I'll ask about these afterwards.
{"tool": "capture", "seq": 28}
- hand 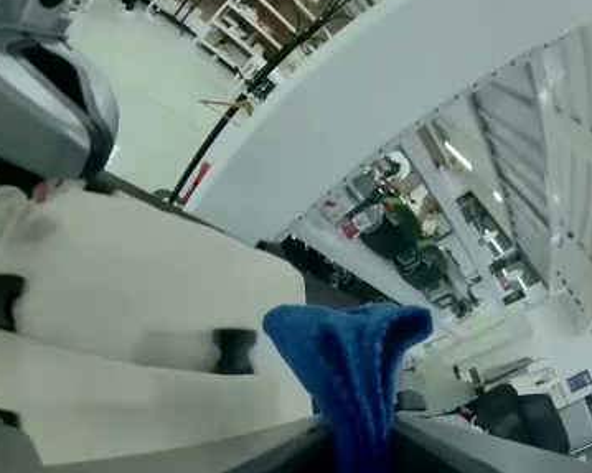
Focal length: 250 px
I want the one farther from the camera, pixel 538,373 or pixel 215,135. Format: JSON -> {"answer": "pixel 538,373"}
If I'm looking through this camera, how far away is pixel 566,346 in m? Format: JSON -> {"answer_m": 2.47}
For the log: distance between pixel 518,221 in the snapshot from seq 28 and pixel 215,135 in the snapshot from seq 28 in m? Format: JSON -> {"answer_m": 2.13}
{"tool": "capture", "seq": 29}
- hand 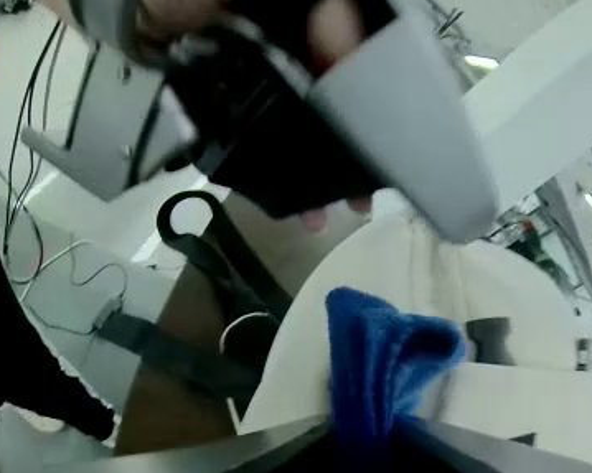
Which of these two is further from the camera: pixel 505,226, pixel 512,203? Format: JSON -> {"answer": "pixel 505,226"}
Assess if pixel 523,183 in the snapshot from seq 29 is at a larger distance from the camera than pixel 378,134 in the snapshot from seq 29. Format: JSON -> {"answer": true}
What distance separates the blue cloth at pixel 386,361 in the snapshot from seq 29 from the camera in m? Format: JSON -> {"answer_m": 0.08}
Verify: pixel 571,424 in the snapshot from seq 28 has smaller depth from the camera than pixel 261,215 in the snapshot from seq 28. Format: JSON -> {"answer": false}
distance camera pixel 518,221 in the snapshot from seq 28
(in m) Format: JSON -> {"answer_m": 1.35}
